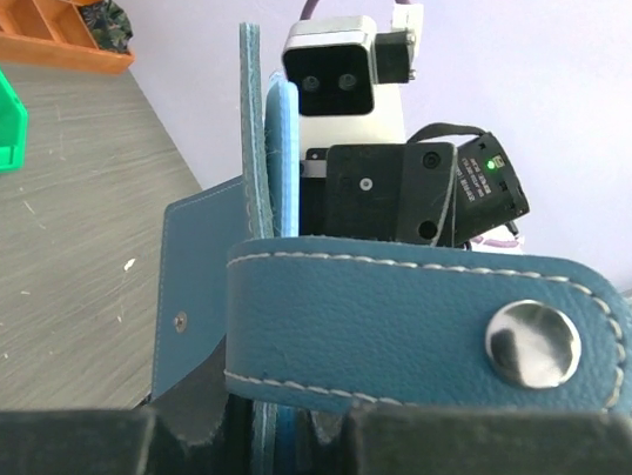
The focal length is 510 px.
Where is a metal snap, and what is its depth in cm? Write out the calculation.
Pixel: (532, 343)
Endpoints: (533, 300), (533, 388)
Apparent size = 388 - 300 = 88 px
True size ≈ 1.0 cm
Depth = focal length · true size / apparent size = 510 · 1.0 / 88 = 5.8 cm
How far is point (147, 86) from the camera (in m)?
0.934
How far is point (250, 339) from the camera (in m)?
0.074
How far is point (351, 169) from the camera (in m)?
0.241
